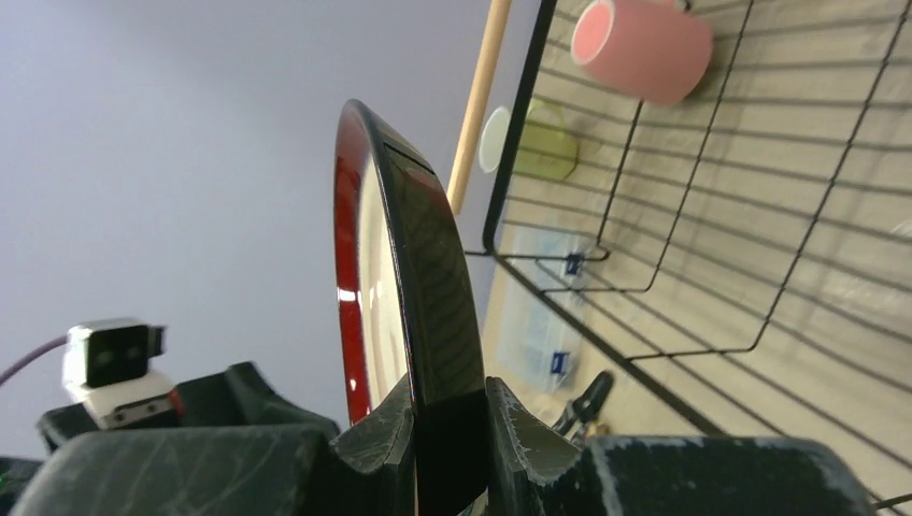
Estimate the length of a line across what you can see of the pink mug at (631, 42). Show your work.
Physical size ~ 12.2 cm
Edges: (576, 24), (707, 67)
Apparent size = sqrt((707 - 576)**2 + (67 - 24)**2) = 138 px
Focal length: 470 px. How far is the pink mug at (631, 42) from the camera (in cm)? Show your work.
Depth = focal length * physical size / apparent size = 470 * 12.2 / 138 = 41.6 cm
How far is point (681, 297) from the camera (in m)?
0.445
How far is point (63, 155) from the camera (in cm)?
57.4
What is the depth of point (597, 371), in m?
0.538
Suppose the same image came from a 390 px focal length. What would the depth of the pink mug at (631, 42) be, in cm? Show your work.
Depth = focal length * physical size / apparent size = 390 * 12.2 / 138 = 34.5 cm
